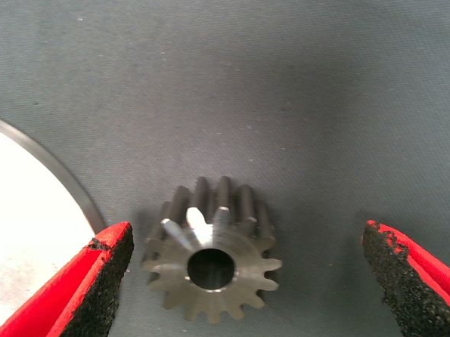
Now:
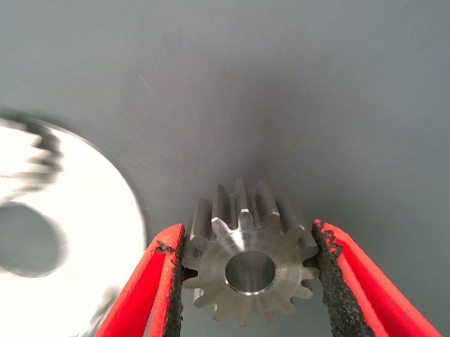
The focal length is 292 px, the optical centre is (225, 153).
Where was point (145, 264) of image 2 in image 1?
on the gripper
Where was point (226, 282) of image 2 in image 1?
moved
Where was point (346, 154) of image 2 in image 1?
[419, 126]
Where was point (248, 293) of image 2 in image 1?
moved
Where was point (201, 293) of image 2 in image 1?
moved
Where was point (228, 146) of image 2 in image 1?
[220, 124]
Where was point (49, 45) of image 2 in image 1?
out of view
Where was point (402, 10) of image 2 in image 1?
out of view
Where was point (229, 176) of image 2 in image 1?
[225, 171]
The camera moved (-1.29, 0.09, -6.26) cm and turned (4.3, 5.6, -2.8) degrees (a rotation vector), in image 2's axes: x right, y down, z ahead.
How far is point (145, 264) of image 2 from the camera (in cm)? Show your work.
Match in image 1: it moves with the camera, so can't triangulate
Depth by eye ~ 7.4 cm
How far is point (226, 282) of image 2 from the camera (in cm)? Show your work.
Match in image 1: it moved, so can't triangulate
Depth by eye ~ 8.5 cm
